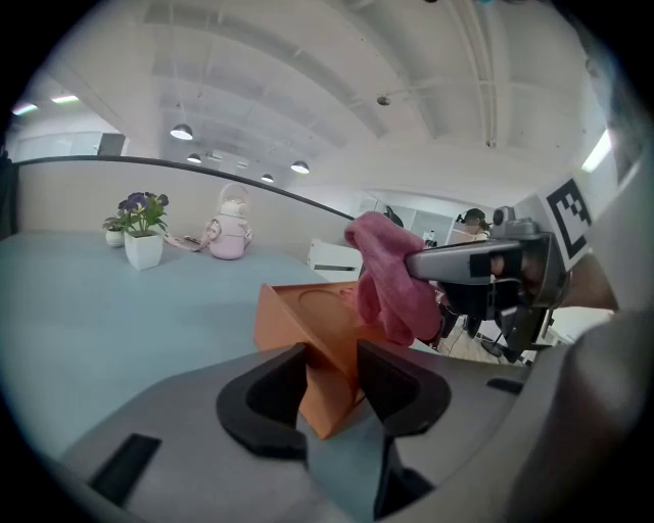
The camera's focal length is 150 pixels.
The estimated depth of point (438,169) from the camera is 2.46 m.
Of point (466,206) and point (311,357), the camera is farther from point (466,206).
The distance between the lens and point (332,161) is 4.25 m.
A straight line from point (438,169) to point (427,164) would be 0.26 m long.
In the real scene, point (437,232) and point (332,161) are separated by 3.81 m, point to point.
